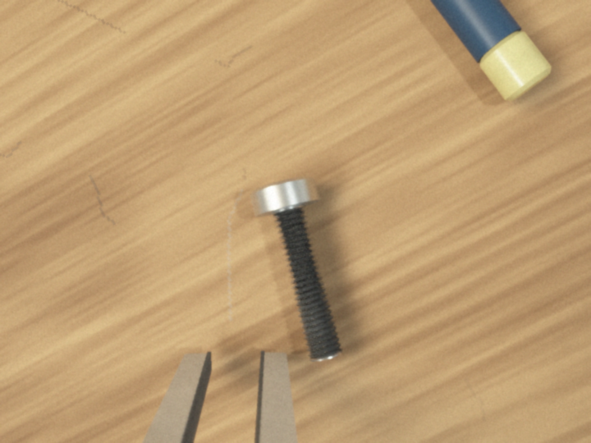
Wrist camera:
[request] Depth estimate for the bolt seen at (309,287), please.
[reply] 125 mm
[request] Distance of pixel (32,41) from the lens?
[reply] 147 mm
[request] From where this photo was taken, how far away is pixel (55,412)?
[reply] 145 mm
